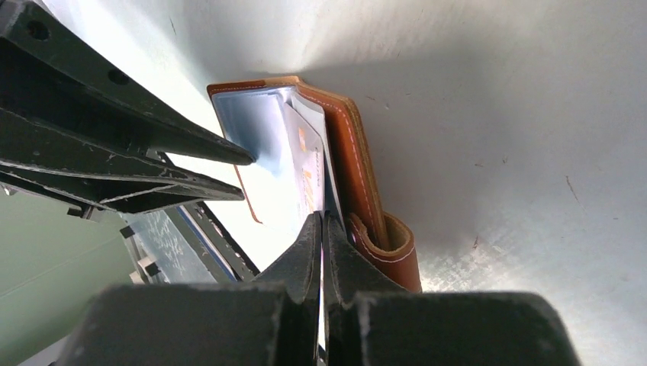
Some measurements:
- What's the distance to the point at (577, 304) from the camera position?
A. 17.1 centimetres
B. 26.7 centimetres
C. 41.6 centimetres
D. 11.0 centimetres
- D
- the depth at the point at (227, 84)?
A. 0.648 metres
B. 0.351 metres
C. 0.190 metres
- C
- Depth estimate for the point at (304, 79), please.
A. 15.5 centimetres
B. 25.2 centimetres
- A
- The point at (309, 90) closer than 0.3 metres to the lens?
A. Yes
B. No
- A
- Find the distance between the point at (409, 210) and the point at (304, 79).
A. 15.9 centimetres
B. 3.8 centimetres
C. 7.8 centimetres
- C
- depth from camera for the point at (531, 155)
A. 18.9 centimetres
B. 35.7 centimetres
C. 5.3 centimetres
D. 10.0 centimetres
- D
